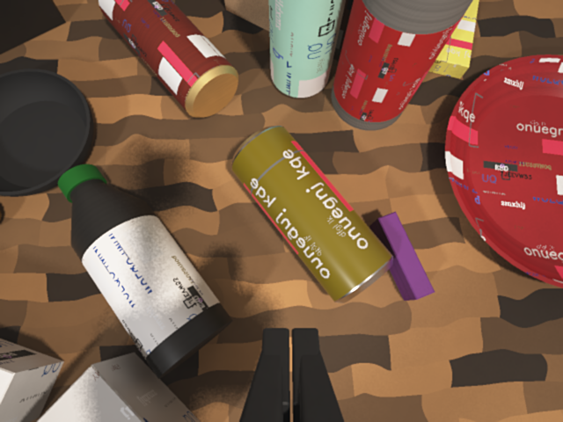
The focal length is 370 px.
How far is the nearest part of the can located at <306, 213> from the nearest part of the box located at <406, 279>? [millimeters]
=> 3
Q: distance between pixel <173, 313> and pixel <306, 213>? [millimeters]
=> 106
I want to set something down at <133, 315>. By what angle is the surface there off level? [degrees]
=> 30
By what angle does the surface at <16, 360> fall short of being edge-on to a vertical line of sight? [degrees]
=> 0
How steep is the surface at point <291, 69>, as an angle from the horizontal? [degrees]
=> 90
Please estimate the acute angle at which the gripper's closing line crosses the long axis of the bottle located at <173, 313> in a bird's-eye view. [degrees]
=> 52
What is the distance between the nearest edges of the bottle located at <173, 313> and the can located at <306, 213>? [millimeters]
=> 64
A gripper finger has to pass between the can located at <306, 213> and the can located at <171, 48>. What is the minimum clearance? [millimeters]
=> 55
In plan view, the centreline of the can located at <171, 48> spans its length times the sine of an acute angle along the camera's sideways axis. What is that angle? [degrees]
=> 42
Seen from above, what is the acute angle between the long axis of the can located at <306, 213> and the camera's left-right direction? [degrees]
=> 53
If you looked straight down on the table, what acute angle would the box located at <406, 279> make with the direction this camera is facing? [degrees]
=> 24
